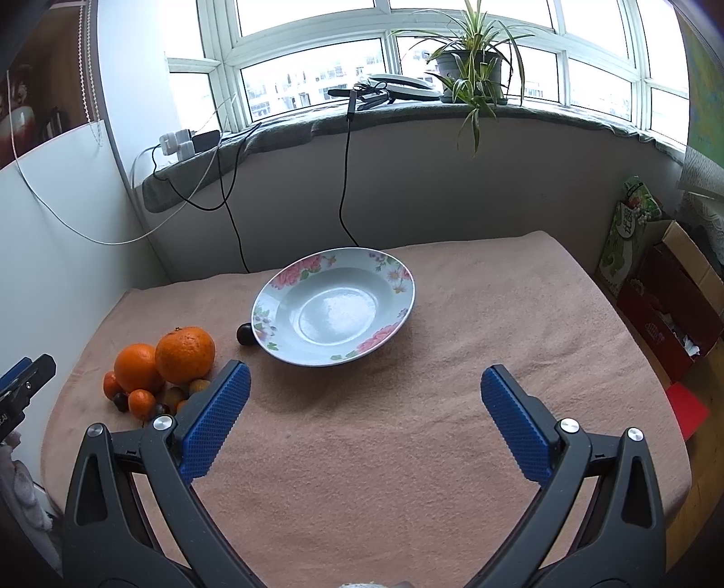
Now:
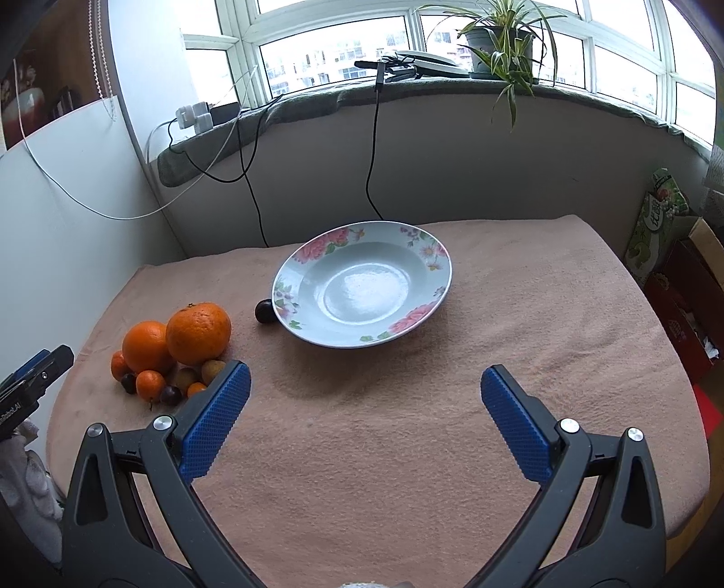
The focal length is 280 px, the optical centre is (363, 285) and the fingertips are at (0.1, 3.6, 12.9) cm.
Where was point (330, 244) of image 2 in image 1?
[304, 271]
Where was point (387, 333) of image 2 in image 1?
[355, 352]
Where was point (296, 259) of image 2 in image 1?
[273, 285]
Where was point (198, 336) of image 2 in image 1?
[185, 358]
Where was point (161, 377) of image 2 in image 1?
[151, 396]
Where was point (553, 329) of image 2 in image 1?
[514, 343]
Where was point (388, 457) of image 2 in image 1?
[358, 463]
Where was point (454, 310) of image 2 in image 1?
[419, 329]
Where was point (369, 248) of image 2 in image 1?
[341, 274]
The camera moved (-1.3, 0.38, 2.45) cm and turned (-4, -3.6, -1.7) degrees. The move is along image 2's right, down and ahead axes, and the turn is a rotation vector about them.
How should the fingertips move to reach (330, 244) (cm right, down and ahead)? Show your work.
Same point in image 1: (304, 271)
Lens distortion: small
Without the rotation = (304, 271) rotated by (4, 3.6, 1.7) degrees = (323, 250)
Disparity in x = 323 - 330 = -7 px, too small to triangulate
Estimated depth ≈ 33.0 cm
Right of the camera = (x - centre x) × depth / focal length = (330 - 363) × 33.0 / 280 = -3.9 cm
Down from the camera = (y - centre y) × depth / focal length = (244 - 285) × 33.0 / 280 = -4.8 cm
From the fingertips = (right, down, depth) - fingertips = (-3.9, -4.8, 33.0) - (0.1, 3.6, 12.9) = (-4.0, -8.4, 20.1) cm
Would the fingertips close on that exact spot? no
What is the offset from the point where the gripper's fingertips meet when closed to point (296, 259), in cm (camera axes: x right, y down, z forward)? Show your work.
Same point in image 1: (273, 285)
Lens distortion: small
Without the rotation = (273, 285) rotated by (4, 3.6, 1.7) degrees = (292, 263)
Disparity in x = 292 - 296 = -4 px, too small to triangulate
Estimated depth ≈ 31.1 cm
Right of the camera ≈ -7.7 cm
Down from the camera ≈ -2.9 cm
From the fingertips = (right, down, depth) - fingertips = (-7.7, -2.9, 31.1) - (0.1, 3.6, 12.9) = (-7.8, -6.5, 18.2) cm
Would the fingertips close on that exact spot? no
